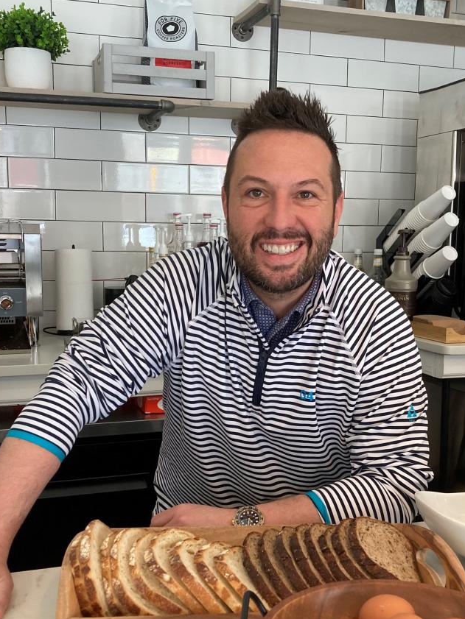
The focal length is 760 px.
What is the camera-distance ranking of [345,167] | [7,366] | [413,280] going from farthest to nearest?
1. [345,167]
2. [413,280]
3. [7,366]

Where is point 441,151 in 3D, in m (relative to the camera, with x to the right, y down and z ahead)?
(0.78, -0.59, 2.87)

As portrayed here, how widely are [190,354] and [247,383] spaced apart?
132mm

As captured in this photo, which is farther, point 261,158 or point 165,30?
point 165,30

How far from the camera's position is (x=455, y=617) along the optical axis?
2.33ft

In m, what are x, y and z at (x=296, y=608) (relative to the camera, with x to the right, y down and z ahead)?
(0.06, 0.28, 0.70)

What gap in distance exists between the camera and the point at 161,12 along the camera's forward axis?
8.95 feet

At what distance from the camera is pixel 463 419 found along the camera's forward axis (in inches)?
97.2

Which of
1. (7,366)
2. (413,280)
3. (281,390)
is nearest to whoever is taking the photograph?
(281,390)

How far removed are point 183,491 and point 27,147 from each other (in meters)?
1.59

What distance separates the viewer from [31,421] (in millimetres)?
1268

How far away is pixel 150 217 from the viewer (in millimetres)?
2863

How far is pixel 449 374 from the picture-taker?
8.01 ft

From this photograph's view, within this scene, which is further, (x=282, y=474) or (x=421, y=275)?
(x=421, y=275)

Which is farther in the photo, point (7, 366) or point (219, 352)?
point (7, 366)

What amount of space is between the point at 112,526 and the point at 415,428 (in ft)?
3.86

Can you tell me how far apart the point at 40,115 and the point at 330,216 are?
5.20ft

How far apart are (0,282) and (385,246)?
1451 mm

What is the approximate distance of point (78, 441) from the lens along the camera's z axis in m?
2.18

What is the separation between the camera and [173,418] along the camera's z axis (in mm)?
1623

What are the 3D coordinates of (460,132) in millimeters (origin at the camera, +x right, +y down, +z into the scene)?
(824, -639, 2784)

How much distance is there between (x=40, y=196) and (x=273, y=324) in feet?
5.04

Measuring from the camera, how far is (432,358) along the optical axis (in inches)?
97.4
